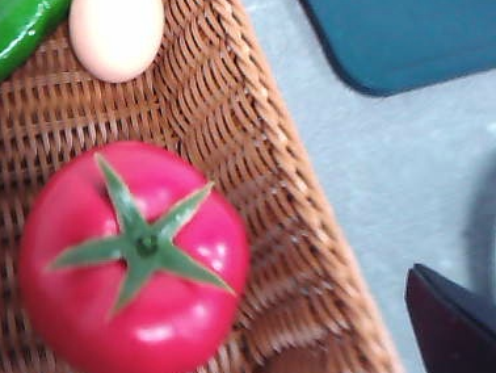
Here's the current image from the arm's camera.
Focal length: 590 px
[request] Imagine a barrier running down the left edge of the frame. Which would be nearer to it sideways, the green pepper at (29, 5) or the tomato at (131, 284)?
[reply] the green pepper
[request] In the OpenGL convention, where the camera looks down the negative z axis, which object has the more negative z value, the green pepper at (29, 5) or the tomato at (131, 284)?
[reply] the green pepper
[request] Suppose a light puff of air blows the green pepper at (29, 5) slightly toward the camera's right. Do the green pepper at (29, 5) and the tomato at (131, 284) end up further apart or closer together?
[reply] closer together
